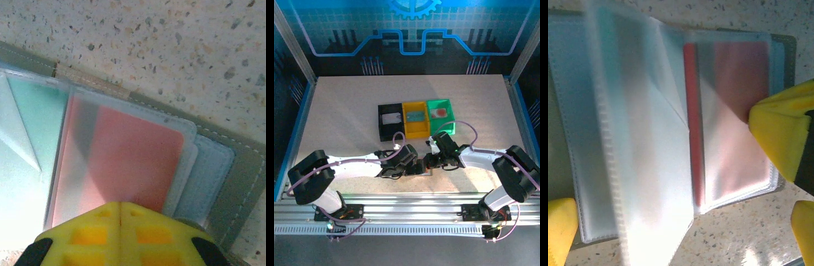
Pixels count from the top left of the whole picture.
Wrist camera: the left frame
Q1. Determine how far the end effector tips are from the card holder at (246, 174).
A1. 5.0 cm

